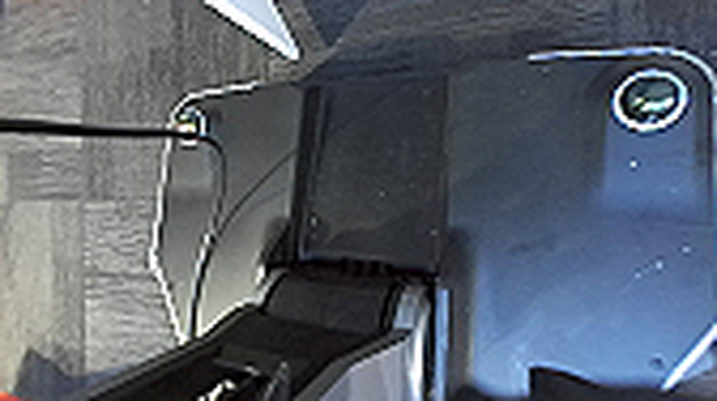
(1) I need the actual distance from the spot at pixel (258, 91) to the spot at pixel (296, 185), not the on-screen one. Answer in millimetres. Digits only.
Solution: 149
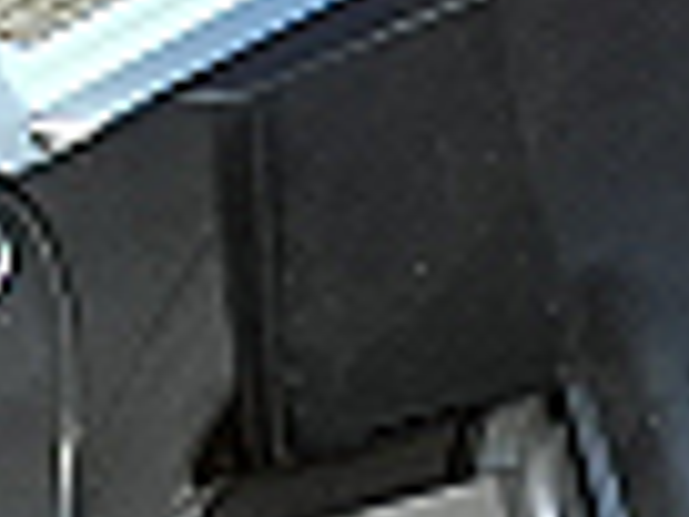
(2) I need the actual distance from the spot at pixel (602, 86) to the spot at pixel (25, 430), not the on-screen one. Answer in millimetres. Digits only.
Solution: 399
